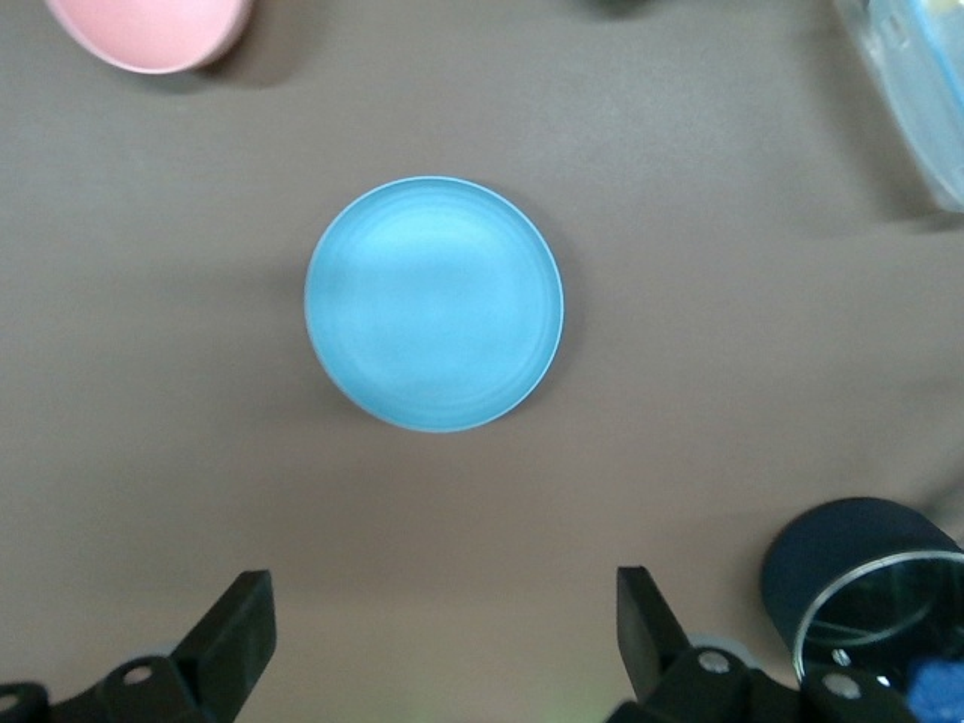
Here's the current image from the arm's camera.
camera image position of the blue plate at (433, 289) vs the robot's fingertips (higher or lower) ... Higher.
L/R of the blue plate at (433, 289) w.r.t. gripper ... Left.
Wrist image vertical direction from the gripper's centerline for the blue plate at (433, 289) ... Up.
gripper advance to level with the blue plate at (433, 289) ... 31.3cm.
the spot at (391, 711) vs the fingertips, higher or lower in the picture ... Lower.
